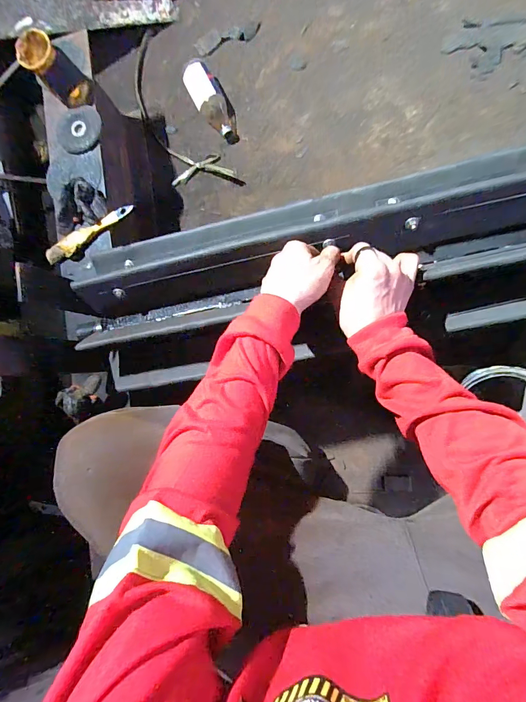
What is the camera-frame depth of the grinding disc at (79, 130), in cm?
61.8
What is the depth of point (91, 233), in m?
0.585
